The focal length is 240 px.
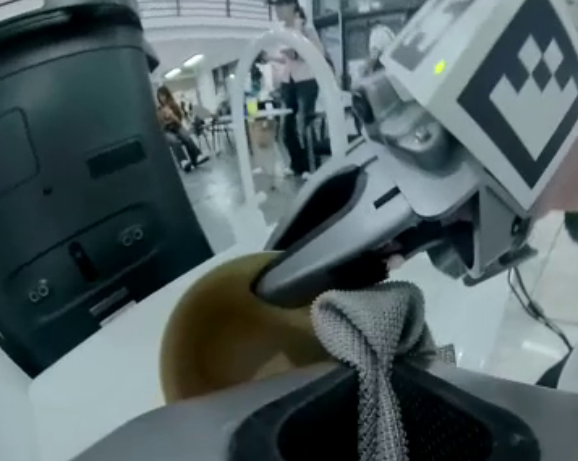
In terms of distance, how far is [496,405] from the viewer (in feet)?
0.146

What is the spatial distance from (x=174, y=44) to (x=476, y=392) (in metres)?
5.971

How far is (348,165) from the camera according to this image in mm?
138

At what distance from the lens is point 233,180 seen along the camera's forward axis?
263.5 centimetres

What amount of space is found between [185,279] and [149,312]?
0.282 feet

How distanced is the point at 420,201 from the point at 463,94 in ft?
0.135

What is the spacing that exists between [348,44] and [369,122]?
5524 millimetres

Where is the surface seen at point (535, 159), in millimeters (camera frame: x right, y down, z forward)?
(81, -26, 54)

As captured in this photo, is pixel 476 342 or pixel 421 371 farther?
pixel 476 342

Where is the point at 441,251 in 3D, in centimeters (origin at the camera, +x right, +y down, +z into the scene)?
(8.4, 1.2, 11.8)

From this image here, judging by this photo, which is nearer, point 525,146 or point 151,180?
point 525,146

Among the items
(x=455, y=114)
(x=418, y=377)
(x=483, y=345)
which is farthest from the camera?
(x=483, y=345)

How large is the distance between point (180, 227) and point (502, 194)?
65.2cm

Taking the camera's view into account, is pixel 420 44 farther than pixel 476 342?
No

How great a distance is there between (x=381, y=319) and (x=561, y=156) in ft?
0.329

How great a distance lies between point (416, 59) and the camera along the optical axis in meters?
0.067

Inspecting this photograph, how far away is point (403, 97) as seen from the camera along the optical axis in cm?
9.6

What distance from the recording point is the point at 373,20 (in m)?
3.567

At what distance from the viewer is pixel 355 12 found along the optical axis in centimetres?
374.8

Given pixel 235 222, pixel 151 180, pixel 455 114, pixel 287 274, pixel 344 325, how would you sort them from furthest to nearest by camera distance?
1. pixel 151 180
2. pixel 235 222
3. pixel 287 274
4. pixel 344 325
5. pixel 455 114

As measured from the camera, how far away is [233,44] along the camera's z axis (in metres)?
4.731

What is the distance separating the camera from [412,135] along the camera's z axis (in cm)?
8.5

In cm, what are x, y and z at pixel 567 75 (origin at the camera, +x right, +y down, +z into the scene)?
(8.5, -5.5, 3.8)
